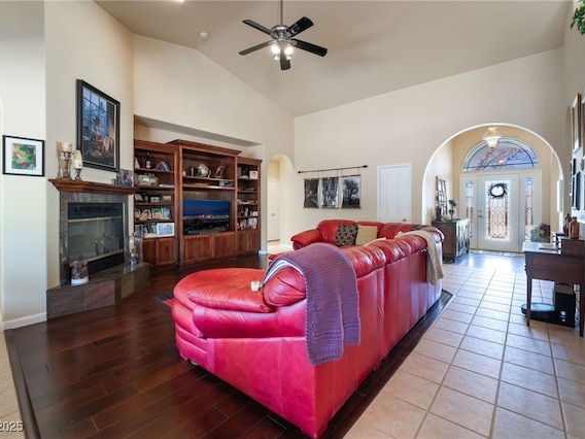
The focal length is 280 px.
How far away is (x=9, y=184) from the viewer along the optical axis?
2.82m

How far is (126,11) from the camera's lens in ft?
13.5

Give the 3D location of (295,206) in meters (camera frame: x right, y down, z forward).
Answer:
(0.07, -0.37, 7.98)

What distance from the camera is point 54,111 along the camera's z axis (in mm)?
3108

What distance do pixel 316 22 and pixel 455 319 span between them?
4.65 meters

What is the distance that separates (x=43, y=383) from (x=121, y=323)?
982mm

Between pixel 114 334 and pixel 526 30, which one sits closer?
pixel 114 334

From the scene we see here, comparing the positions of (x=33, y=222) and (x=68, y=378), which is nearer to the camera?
(x=68, y=378)

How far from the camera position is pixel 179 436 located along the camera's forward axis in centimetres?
148

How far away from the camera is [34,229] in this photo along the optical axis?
296cm

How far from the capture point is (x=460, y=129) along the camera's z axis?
535 cm

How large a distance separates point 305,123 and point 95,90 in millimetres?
5054

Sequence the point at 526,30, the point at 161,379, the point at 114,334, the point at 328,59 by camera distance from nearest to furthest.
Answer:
the point at 161,379
the point at 114,334
the point at 526,30
the point at 328,59

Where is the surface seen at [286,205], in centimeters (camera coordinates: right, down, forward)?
(-17, -42, 831)

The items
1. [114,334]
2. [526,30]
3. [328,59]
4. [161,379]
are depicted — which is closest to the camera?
[161,379]

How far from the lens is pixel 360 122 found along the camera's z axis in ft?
21.7

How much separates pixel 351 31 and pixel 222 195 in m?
4.16

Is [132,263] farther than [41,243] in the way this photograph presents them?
Yes

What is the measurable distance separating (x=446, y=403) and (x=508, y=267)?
4.94m

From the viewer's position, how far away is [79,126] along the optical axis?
3.43 metres

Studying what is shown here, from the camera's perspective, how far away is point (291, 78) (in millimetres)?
6090

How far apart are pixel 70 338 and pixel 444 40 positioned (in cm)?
640

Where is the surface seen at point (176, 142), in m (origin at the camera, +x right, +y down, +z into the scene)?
(-2.28, -1.51, 5.43)
